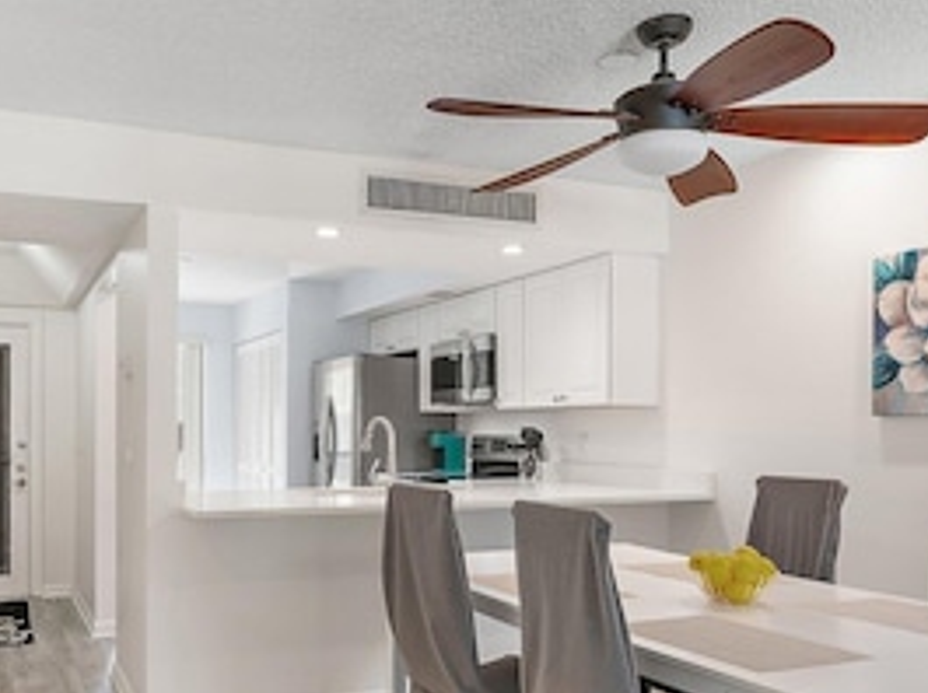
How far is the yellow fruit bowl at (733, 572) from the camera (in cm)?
239.1
